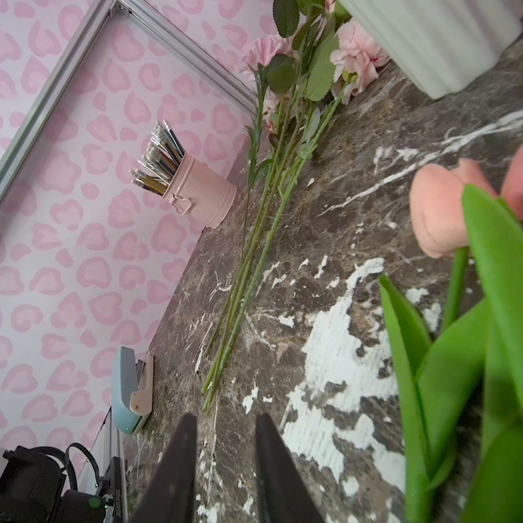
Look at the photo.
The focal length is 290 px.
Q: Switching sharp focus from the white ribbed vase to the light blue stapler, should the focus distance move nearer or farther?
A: Farther
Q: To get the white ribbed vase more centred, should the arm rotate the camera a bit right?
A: Yes
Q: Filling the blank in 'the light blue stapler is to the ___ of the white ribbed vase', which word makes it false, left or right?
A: Right
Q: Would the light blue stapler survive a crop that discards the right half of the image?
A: Yes
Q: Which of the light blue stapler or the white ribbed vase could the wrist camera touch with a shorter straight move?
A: The white ribbed vase
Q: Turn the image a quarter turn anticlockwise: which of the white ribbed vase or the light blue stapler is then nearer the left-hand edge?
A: The white ribbed vase
